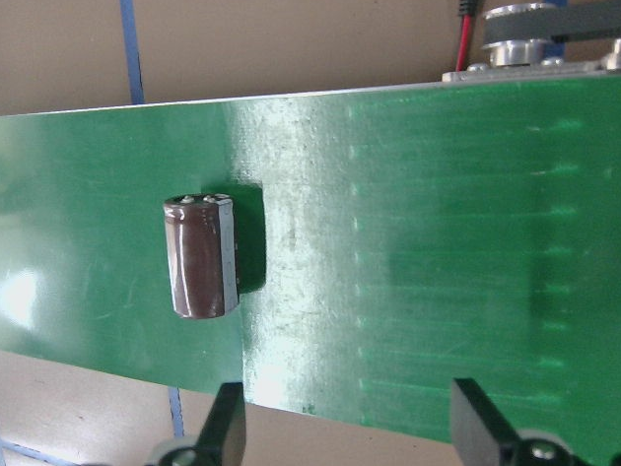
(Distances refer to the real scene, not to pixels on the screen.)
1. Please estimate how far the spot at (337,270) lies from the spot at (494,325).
approximately 6.8 centimeters
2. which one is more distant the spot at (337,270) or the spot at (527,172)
the spot at (337,270)
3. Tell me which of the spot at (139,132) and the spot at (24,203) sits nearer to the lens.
the spot at (139,132)
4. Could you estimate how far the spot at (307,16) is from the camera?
approximately 24.8 centimeters
